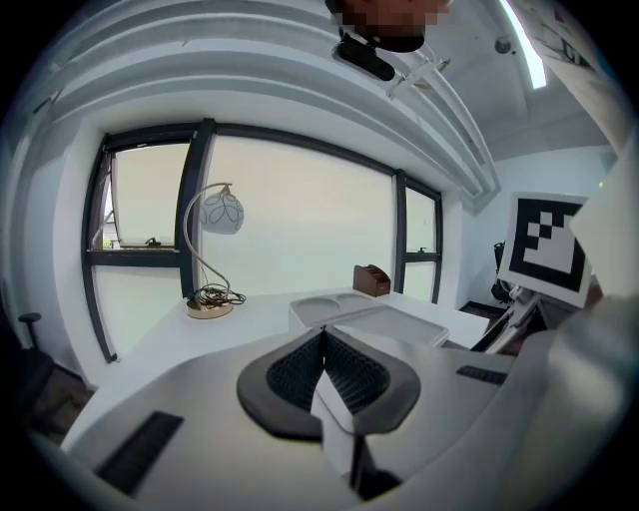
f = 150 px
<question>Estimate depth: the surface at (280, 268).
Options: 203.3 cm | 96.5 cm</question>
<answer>96.5 cm</answer>
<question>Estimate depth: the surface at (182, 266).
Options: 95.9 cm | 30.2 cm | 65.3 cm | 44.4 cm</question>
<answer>65.3 cm</answer>
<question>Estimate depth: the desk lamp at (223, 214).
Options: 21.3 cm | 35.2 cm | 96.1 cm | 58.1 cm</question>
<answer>35.2 cm</answer>
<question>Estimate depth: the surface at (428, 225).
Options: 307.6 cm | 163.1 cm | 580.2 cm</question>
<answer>163.1 cm</answer>
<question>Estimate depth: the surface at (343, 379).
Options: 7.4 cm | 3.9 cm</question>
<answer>7.4 cm</answer>
